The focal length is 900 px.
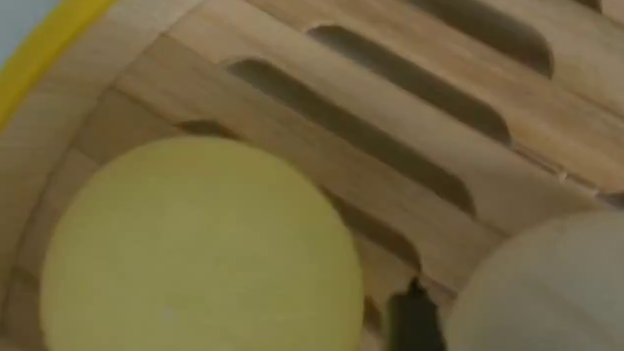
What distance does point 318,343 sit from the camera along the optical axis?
153 millimetres

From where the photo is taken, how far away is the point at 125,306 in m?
0.151

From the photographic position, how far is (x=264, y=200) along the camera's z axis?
0.149 meters

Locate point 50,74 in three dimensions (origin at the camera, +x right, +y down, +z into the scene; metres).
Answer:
(-0.044, -0.017, 0.147)

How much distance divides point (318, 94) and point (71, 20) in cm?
5.1

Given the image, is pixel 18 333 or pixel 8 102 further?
pixel 18 333

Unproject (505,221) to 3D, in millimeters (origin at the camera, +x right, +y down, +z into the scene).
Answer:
(36, 8, 169)

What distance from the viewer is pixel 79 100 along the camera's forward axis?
16.6cm

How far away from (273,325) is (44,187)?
60 mm

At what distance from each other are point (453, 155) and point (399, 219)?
0.052ft

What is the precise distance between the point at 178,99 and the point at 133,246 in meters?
0.037

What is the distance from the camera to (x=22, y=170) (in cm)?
16.4

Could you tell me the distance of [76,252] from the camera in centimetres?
15.3

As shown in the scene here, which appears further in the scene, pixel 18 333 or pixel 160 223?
pixel 18 333

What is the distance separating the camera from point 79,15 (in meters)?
0.144

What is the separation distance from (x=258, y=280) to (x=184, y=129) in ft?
0.138

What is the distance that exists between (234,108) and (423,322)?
83 mm

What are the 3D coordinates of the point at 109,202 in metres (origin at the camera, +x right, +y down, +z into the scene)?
(-0.035, 0.005, 0.152)

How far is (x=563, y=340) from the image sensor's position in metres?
0.133

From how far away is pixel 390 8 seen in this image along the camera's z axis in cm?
16.9
